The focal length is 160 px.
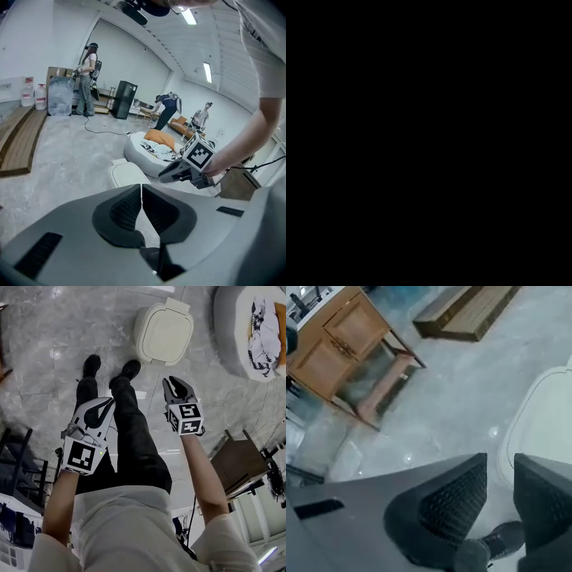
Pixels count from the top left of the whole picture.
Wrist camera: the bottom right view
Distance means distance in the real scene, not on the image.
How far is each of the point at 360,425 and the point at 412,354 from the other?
72.7cm

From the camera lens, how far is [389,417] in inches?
49.90

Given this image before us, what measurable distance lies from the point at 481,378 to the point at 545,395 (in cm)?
67.2

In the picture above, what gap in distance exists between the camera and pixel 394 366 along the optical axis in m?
1.254

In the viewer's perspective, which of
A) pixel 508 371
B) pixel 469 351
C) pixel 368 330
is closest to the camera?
pixel 508 371

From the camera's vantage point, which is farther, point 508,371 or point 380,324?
point 380,324

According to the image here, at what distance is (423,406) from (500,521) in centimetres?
76.4

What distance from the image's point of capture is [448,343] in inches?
47.97

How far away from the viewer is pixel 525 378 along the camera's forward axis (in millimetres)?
709

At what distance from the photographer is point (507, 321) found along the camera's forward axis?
934 millimetres

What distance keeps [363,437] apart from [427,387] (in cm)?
64.9

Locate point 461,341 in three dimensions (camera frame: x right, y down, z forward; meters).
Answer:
(0.210, -0.658, 1.135)

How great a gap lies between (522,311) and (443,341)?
0.693 meters

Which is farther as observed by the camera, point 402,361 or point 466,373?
point 402,361

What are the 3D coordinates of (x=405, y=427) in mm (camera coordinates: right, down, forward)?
(-147, -9, 1122)

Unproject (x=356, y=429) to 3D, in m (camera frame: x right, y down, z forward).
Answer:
(-0.607, 0.023, 1.489)

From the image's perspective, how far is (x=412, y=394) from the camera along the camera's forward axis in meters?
1.214

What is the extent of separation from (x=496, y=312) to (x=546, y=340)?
506mm

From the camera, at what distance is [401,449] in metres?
1.077

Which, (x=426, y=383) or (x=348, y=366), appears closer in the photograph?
(x=348, y=366)

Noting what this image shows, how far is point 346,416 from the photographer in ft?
5.311

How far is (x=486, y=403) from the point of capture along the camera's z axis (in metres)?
0.815

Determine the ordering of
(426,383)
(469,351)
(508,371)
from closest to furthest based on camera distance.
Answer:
(508,371) → (469,351) → (426,383)
